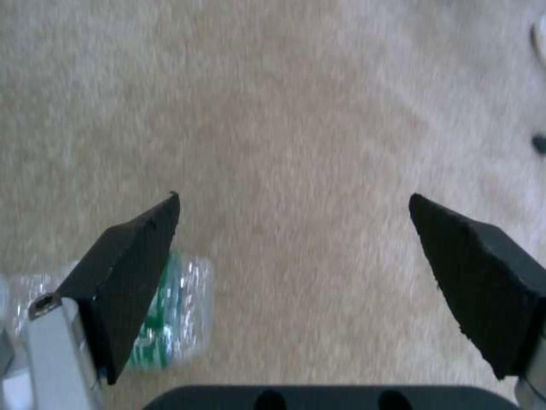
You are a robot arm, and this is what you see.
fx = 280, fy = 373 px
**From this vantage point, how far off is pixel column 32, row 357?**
6.0 centimeters

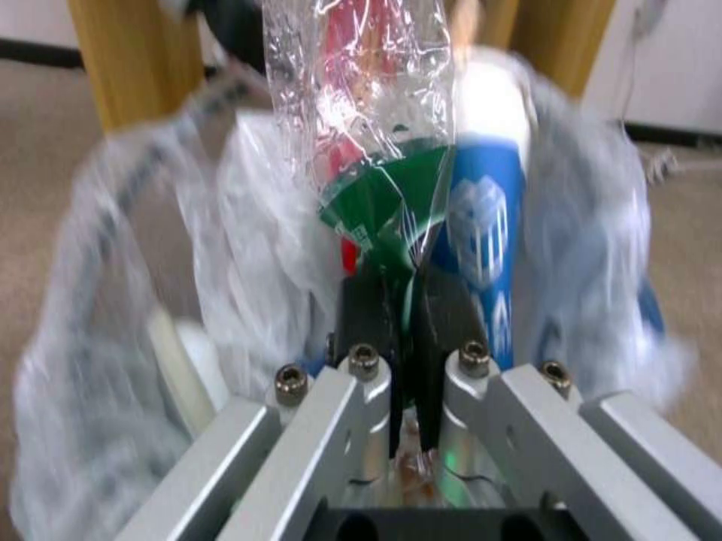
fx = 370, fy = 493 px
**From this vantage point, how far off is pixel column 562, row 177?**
18.6 centimeters

